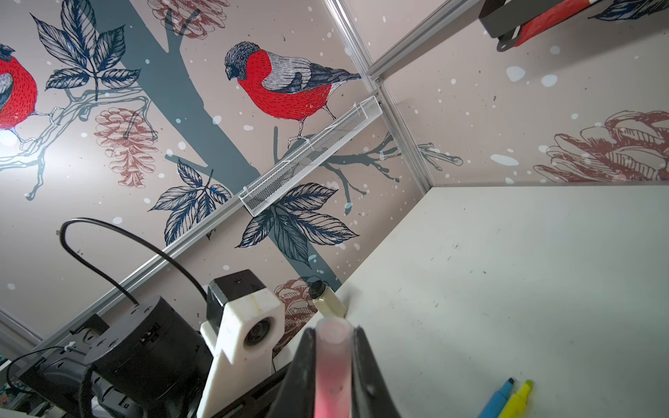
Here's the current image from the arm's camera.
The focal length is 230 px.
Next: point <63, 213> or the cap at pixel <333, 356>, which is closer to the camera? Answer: cap at pixel <333, 356>
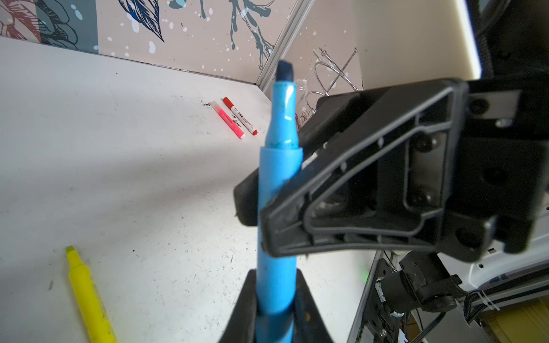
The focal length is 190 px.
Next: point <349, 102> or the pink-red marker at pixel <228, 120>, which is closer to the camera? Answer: point <349, 102>
